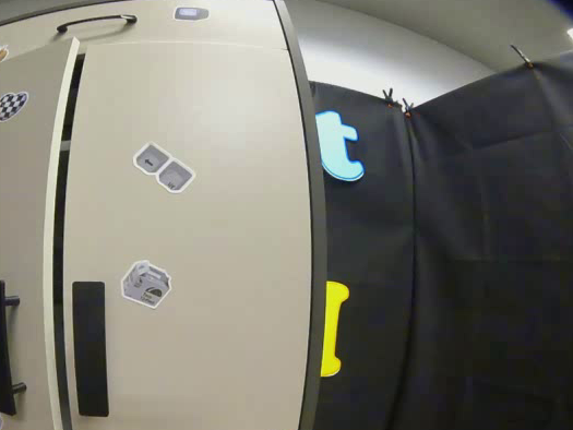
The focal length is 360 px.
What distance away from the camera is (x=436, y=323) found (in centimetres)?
103.7

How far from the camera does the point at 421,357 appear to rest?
1.038m

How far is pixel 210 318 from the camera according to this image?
0.311m

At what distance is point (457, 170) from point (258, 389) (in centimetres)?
106.2

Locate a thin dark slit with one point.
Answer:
(62, 171)

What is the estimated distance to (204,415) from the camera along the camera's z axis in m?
0.286

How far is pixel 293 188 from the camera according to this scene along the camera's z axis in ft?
1.195

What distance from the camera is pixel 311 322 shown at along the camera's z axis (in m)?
0.339

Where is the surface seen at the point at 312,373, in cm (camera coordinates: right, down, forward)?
(3.6, 18.0, 32.8)

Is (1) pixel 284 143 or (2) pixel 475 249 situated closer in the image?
(1) pixel 284 143

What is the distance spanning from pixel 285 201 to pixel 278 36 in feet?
0.914

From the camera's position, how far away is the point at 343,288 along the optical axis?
1048mm

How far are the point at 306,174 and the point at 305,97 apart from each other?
0.375 feet

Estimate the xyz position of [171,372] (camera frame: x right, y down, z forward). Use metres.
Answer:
(-0.103, 0.169, 0.285)

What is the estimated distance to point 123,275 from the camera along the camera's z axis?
293 millimetres

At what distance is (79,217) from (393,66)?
164.2cm

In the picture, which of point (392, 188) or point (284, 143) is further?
point (392, 188)
